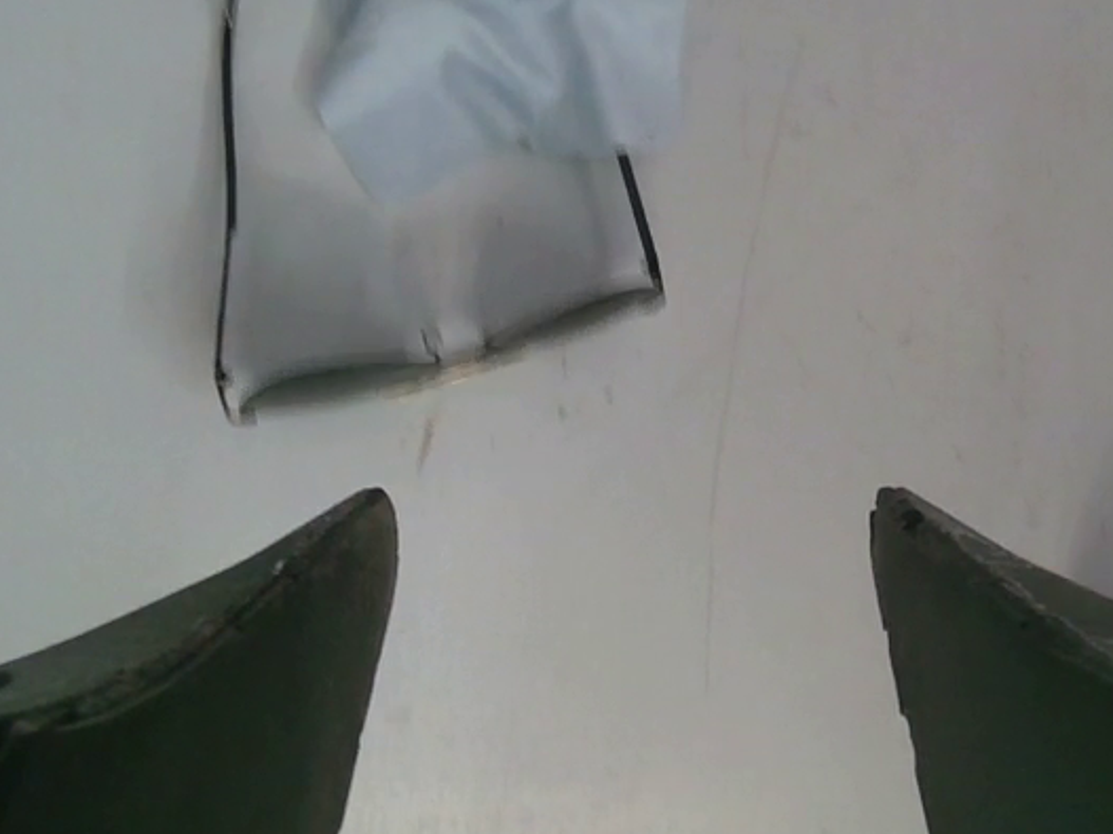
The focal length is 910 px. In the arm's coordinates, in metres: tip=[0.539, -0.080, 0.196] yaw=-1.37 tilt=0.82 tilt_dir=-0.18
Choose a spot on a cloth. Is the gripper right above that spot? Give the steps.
Cloth: pixel (495, 22)
Where the gripper would land: (444, 385)
Offset right in the picture ≈ 0.019 m
Offset up in the picture ≈ 0.121 m
Picture right, in the arm's axes = (cos(yaw), sin(yaw)) = (cos(-1.37), sin(-1.37)) = (0.199, -0.980)
Picture up, in the arm's axes = (-sin(yaw), cos(yaw)) = (0.980, 0.199)
Move = offset right * picture right + offset up * picture up = 0.019 * (0.199, -0.980) + 0.121 * (0.980, 0.199) = (0.122, 0.005) m
Goal = tip + move = (0.539, -0.080) + (0.122, 0.005) = (0.661, -0.075) m
Length of the move = sqrt(0.122^2 + 0.005^2) = 0.122 m
Lined up (within 0.02 m)? 0.122 >= 0.02, so no
